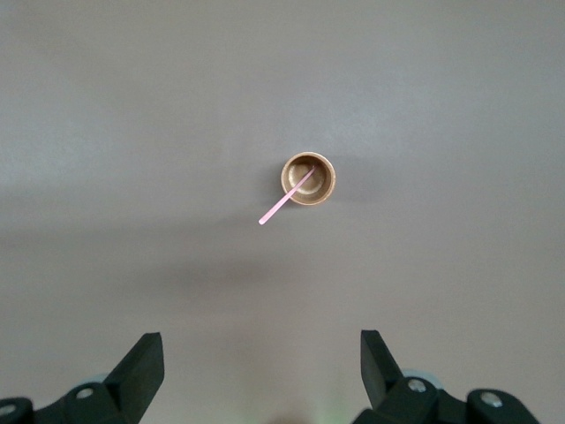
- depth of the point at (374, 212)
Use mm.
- 639 mm
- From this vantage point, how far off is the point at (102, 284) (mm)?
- 682 mm
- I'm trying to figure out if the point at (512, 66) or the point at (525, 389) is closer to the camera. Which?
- the point at (512, 66)
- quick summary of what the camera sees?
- A small brownish-gold cup with a pale pink stick leaning in it on a plain grey surface, with two dark gripper fingers at the bottom edge.
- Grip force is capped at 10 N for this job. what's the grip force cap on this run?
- 10 N
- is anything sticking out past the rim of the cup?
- Yes, a thin stick.
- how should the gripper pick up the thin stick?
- Pinch it lightly near its free end and lift slowly so the cup doesn't tip.
